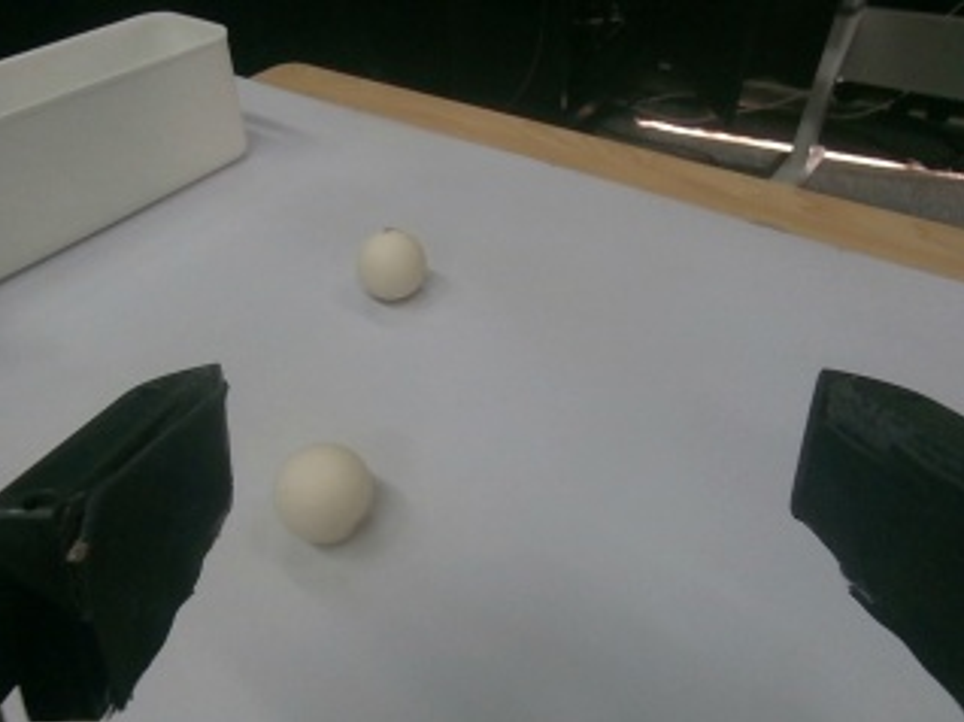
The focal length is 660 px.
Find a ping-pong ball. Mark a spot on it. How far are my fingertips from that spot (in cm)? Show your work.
Where the fingertips would meet: pixel (496, 401), depth ≈ 11.2 cm
Ping-pong ball: pixel (322, 480), depth ≈ 25.1 cm
Forward = object depth - fingertip depth = 25.1 - 11.2 = 13.9 cm
Right of the fingertips ≈ -5.5 cm
Down from the fingertips ≈ 3.8 cm
Straight-line distance = √(forward² + right² + down²) = √(13.9² + (-5.5)² + 3.8²) = 15.4 cm
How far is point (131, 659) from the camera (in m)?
0.068
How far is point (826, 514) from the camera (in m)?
0.083
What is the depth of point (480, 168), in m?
0.499
